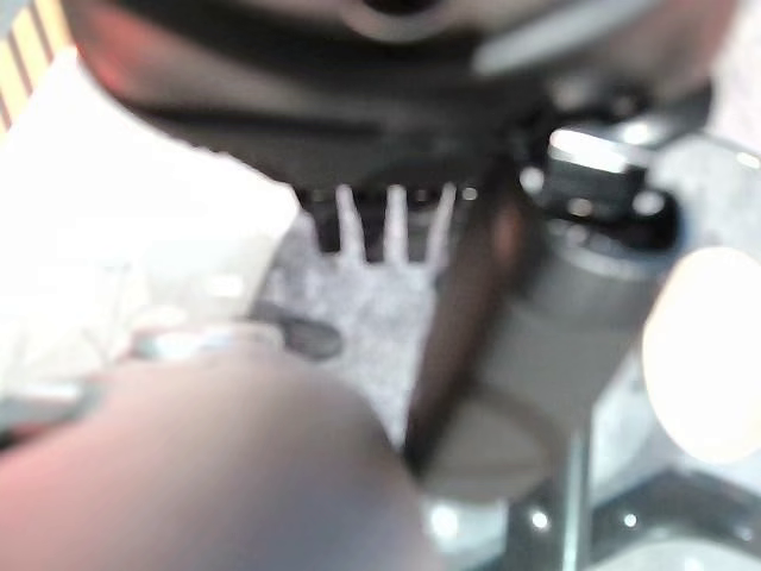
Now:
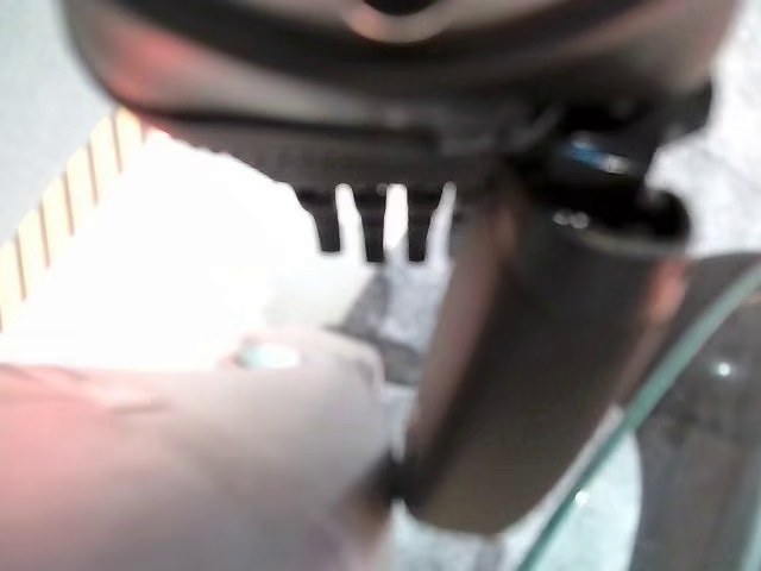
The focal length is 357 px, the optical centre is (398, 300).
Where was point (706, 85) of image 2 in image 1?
on the gripper
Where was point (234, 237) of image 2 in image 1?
[94, 235]
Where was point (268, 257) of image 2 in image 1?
[137, 251]
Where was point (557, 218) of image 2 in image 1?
on the gripper
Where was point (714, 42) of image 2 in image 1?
on the gripper
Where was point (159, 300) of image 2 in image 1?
[21, 314]
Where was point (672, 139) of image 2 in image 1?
on the gripper
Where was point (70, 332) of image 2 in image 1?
out of view
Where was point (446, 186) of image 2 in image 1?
on the gripper
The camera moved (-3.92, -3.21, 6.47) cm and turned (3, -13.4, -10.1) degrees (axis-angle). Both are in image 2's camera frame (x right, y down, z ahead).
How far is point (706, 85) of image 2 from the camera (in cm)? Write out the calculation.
Match in image 1: it moves with the camera, so can't triangulate
Estimated depth ≈ 4.8 cm
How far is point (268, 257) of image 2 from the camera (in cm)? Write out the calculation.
Match in image 1: (137, 251)
Lens distortion: small
Corrected for the turn = (137, 251) rotated by (-3, 13.4, 10.1) degrees = (258, 242)
Shift in y = 242 - 257 = -15 px
Pixels from centre = 242 - 300 = -58 px
Depth = (focal length · move down - pixels from centre · move ahead) / shift = (357 · (-3.21) - (-58) · 6.47) / (-15) = (-1145.97 - (-375.26)) / (-15) = -770.71 / (-15) = 51.4 cm
